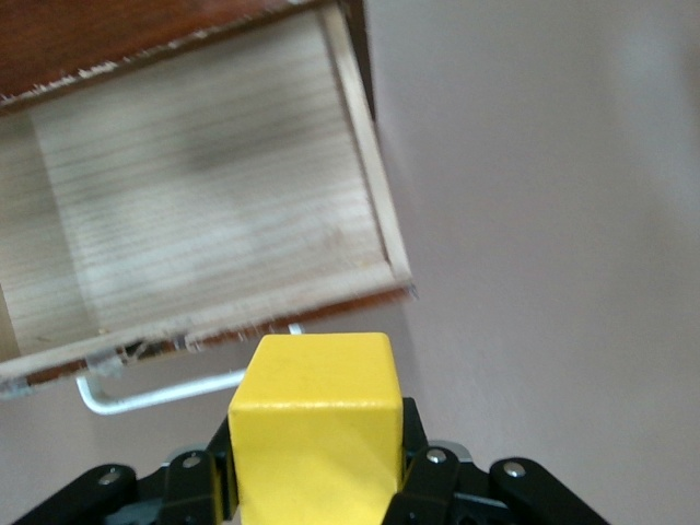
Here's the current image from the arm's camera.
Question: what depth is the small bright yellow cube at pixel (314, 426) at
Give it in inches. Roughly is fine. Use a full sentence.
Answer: The estimated depth of the small bright yellow cube at pixel (314, 426) from the camera is 5 inches.

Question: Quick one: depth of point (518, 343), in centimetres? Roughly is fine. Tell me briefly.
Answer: Point (518, 343) sits 41 centimetres from the camera.

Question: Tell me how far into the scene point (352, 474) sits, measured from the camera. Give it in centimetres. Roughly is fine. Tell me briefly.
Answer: Point (352, 474) lies at roughly 13 centimetres from the camera.

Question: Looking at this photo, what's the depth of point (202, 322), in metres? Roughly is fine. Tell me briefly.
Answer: In camera coordinates, point (202, 322) has a depth of 0.26 metres.

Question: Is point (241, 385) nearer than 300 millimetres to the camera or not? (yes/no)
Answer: yes

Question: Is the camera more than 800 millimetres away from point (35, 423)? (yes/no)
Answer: no

